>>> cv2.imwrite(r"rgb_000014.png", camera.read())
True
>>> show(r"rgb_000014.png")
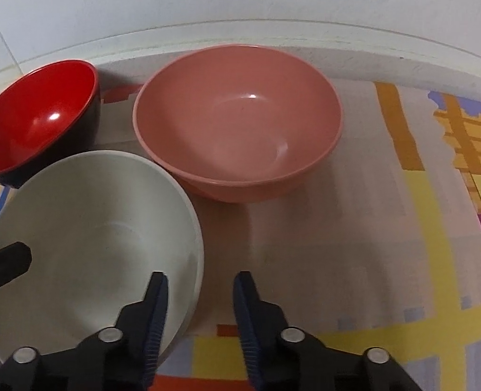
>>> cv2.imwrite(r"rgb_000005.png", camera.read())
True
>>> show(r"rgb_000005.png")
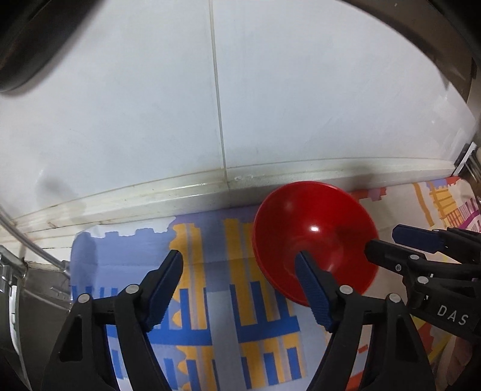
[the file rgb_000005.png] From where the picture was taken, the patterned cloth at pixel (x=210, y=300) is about 167 mm away.
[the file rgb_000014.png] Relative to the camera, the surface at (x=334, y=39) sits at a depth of 226 mm.
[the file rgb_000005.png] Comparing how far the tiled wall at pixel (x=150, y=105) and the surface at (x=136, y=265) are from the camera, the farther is the surface at (x=136, y=265).
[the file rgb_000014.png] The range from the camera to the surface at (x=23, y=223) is 137 mm.
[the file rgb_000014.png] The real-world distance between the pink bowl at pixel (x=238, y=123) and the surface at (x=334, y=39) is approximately 126 mm.
